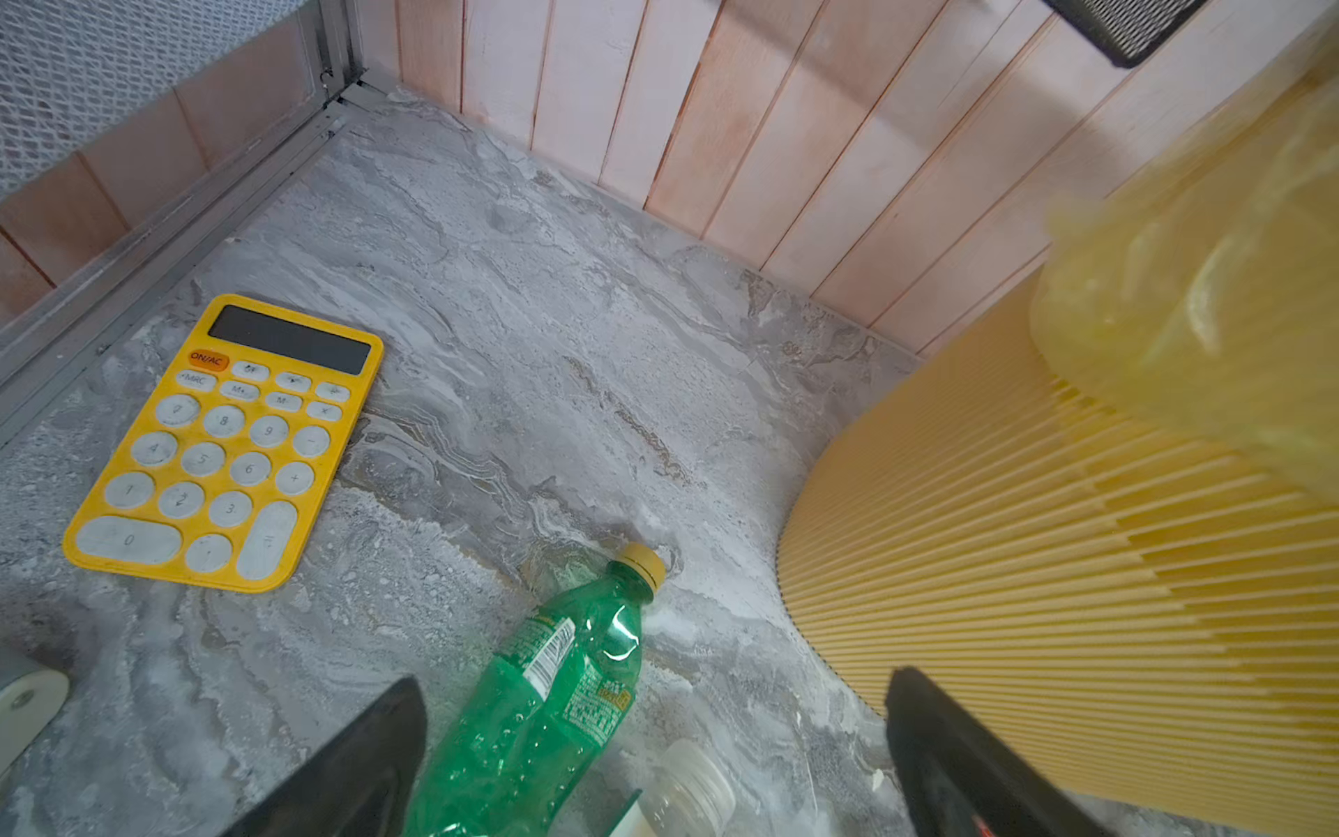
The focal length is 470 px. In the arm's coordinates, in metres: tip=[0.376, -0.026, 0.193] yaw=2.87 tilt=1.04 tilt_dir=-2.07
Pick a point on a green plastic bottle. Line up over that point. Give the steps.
Green plastic bottle: at (555, 692)
Where the gripper would land: (537, 718)
Gap right in the image: about 0.009 m
Gap up in the image: about 0.010 m
Image right, in the arm's axes = (cos(yaw), sin(yaw)) = (cos(2.87), sin(2.87)) = (-0.963, 0.268)
Image up, in the arm's axes = (-sin(yaw), cos(yaw)) = (-0.268, -0.963)
Move = gap right * image right + gap up * image up = 0.009 * (-0.963, 0.268) + 0.010 * (-0.268, -0.963) = (-0.011, -0.007) m
Goal = tip + move = (0.376, -0.026) + (-0.011, -0.007) = (0.365, -0.033) m
Length of the move = sqrt((-0.011)^2 + (-0.007)^2) = 0.013 m
Already lined up (within 0.02 m)? 0.013 < 0.02, so yes
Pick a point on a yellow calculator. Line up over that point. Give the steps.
Yellow calculator: at (202, 503)
Where the gripper would land: (537, 718)
Gap right in the image: about -0.161 m
Gap up in the image: about 0.084 m
Image right, in the arm's axes = (cos(yaw), sin(yaw)) = (cos(2.87), sin(2.87)) = (-0.963, 0.268)
Image up, in the arm's axes = (-sin(yaw), cos(yaw)) = (-0.268, -0.963)
Move = gap right * image right + gap up * image up = -0.161 * (-0.963, 0.268) + 0.084 * (-0.268, -0.963) = (0.133, -0.124) m
Goal = tip + move = (0.376, -0.026) + (0.133, -0.124) = (0.509, -0.150) m
Length of the move = sqrt(0.133^2 + (-0.124)^2) = 0.182 m
Already lined up (within 0.02 m)? 0.182 >= 0.02, so no
